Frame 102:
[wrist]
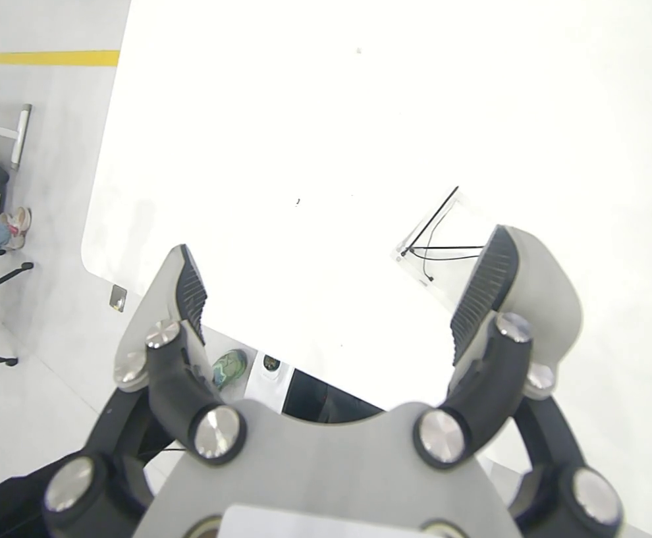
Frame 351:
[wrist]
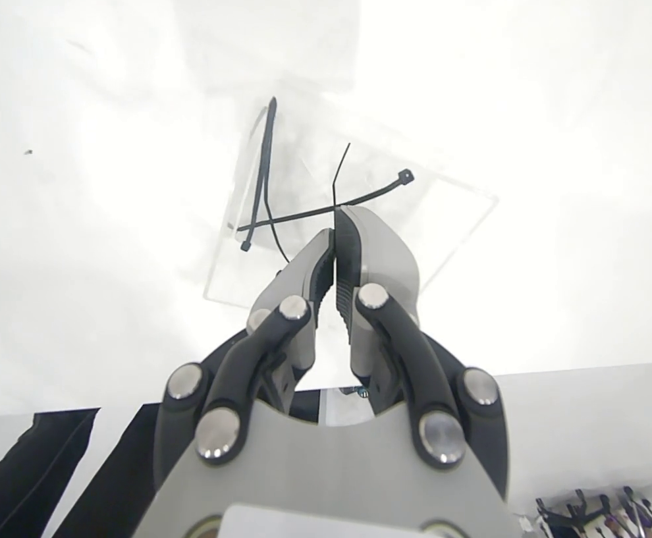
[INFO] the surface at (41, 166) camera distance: 14 centimetres
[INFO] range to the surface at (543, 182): 14 centimetres
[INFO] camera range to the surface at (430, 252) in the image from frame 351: 17 centimetres
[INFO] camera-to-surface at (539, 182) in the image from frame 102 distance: 27 centimetres
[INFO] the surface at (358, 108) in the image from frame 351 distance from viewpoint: 12 centimetres
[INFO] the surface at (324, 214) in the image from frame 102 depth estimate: 37 centimetres
